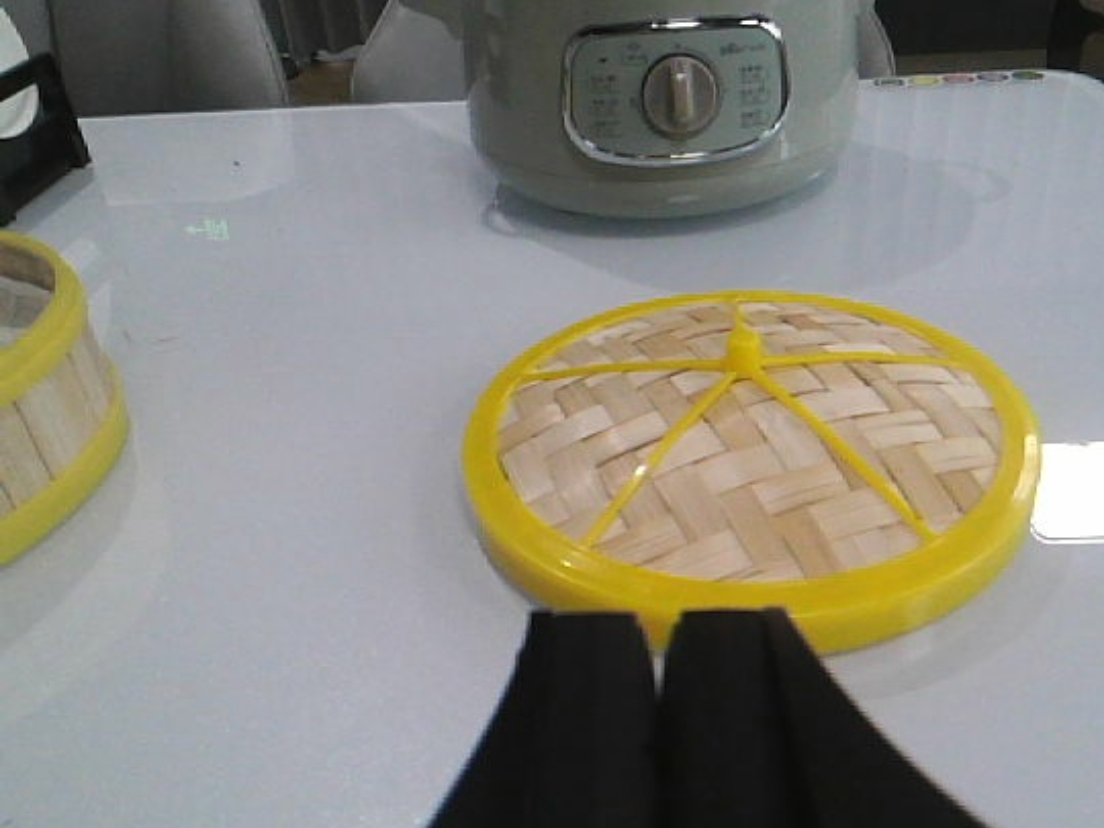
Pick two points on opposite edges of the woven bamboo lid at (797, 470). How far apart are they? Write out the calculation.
True size ~ 20.7 cm
Edges: (464, 458), (1034, 479)
Size in the image = sqrt((1034 - 464)**2 + (479 - 458)**2) = 570 px
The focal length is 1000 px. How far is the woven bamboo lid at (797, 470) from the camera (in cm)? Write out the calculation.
Depth = focal length * true size / size in the image = 1000 * 20.7 / 570 = 36.3 cm
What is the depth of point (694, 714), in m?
0.093
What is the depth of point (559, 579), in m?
0.330
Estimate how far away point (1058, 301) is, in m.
0.508
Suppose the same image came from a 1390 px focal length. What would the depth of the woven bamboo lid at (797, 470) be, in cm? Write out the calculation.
Depth = focal length * true size / size in the image = 1390 * 20.7 / 570 = 50.5 cm
